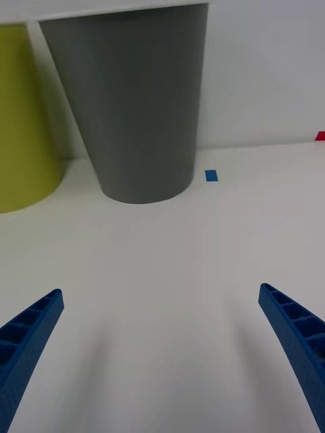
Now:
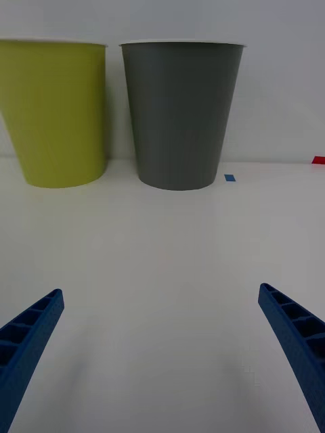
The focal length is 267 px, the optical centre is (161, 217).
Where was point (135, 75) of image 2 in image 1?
[62, 64]
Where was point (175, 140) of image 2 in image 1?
[129, 146]
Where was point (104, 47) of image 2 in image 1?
[22, 24]
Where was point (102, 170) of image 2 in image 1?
[57, 179]
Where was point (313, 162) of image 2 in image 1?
[316, 138]
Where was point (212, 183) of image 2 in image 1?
[189, 185]
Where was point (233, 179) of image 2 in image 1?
[215, 177]
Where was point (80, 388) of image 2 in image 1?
out of view
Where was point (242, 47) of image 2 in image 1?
[207, 4]
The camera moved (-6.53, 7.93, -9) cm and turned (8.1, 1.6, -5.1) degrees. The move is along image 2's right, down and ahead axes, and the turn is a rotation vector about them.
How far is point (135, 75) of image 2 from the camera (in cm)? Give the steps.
In image 1: (62, 64)
Lens distortion: small
With the camera's turn undone = (62, 64) rotated by (-8.1, -1.6, 5.1) degrees = (72, 102)
Shift in x = 72 - 135 = -63 px
Pixels from centre = 72 - 161 = -89 px
Depth = (focal length * move right - pixels from centre * move ahead) / shift = (267 * (-6.53) - (-89) * (-9)) / (-63) = (-1743.51 - 801) / (-63) = -2544.51 / (-63) = 40.4 cm
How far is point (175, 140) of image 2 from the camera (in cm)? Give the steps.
In image 1: (129, 146)
Lens distortion: small
With the camera's turn undone = (129, 146) rotated by (-8.1, -1.6, 5.1) degrees = (127, 182)
Shift in x = 127 - 175 = -48 px
Pixels from centre = 127 - 161 = -34 px
Depth = (focal length * move right - pixels from centre * move ahead) / shift = (267 * (-6.53) - (-34) * (-9)) / (-48) = (-1743.51 - 306) / (-48) = -2049.51 / (-48) = 42.7 cm
